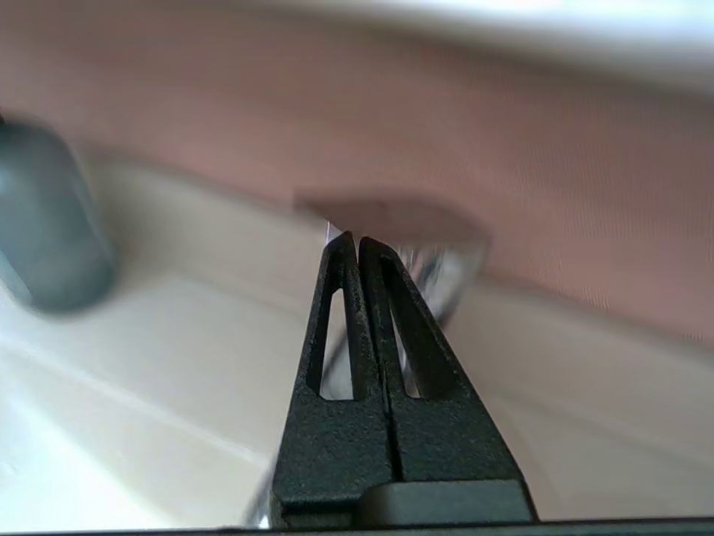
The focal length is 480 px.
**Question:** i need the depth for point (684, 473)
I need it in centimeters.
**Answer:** 28.5 centimeters

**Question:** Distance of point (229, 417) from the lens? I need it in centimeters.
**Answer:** 29.3 centimeters

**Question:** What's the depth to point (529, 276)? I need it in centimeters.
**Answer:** 26.8 centimeters

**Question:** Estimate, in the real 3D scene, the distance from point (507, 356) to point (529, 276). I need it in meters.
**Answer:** 0.057 meters

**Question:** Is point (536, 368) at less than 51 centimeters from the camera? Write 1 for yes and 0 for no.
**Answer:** 1

